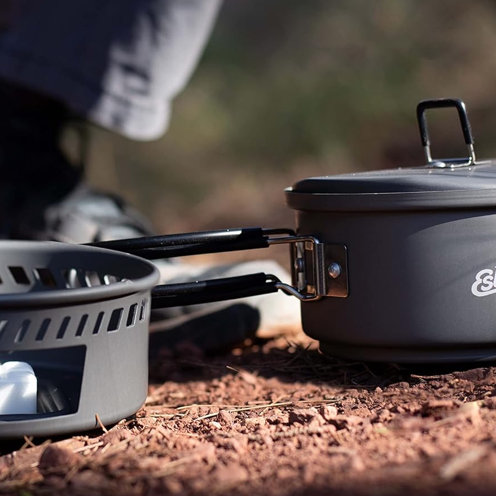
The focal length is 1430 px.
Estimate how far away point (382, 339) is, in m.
0.51
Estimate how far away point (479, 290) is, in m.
0.50
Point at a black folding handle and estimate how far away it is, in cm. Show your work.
Pixel: (203, 246)
Edge pixels: (93, 244), (293, 234)
Apparent size = √((293 − 93)² + (244 − 234)²) = 200 px
Actual size ≈ 7.4 cm
Distance from the camera = focal length × actual size ÷ apparent size = 1430 × 7.4 ÷ 200 = 52.9 cm
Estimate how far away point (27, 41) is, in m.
0.67
